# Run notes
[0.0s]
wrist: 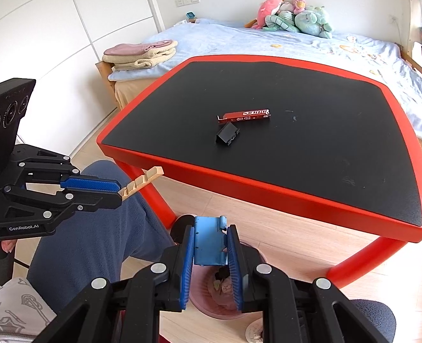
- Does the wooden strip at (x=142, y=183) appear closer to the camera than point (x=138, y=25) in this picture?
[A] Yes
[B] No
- A
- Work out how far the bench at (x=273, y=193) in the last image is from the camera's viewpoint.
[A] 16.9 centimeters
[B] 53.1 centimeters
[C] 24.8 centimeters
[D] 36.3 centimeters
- C
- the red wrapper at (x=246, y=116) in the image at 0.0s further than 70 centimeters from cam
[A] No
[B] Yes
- A
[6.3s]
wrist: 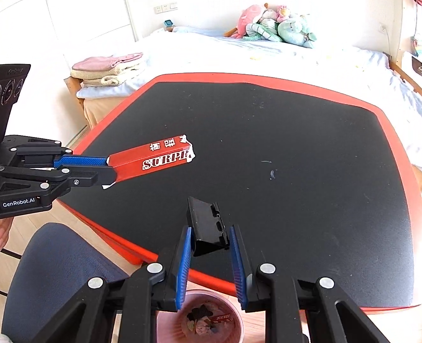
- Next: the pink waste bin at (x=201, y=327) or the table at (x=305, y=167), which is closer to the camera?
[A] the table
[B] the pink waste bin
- A
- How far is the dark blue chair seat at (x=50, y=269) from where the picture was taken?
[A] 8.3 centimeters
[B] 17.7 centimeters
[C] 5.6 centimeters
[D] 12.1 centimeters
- B
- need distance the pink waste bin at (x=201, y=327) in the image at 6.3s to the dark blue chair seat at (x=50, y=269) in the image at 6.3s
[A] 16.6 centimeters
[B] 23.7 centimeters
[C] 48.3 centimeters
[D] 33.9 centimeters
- C
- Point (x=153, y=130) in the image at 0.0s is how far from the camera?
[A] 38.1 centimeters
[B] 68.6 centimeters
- A
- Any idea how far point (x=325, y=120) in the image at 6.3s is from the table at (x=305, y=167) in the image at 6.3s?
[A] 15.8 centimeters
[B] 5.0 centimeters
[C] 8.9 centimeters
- A
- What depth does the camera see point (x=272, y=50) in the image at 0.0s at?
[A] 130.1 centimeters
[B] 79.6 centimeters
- B
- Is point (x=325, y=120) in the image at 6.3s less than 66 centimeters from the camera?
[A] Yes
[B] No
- A
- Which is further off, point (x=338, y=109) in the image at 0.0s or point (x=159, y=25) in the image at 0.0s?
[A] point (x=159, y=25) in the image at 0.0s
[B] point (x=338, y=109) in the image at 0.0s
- A
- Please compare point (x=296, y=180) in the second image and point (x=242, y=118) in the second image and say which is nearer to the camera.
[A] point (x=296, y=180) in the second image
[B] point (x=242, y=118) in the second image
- A
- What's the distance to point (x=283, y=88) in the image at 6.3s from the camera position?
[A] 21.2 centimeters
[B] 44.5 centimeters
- B
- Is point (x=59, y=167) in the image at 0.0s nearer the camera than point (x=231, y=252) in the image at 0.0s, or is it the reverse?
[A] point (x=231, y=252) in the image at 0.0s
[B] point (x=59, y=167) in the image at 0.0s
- A
